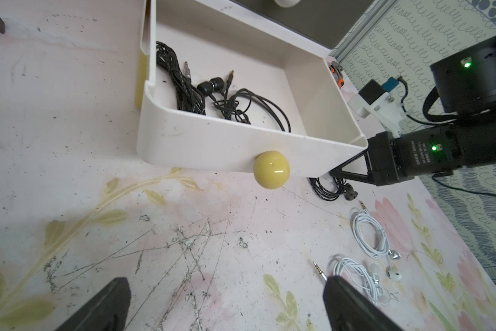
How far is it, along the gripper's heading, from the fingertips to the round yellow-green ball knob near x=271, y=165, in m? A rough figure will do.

0.08 m

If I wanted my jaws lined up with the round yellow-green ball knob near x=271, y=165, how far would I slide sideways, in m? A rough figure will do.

right 0.03 m

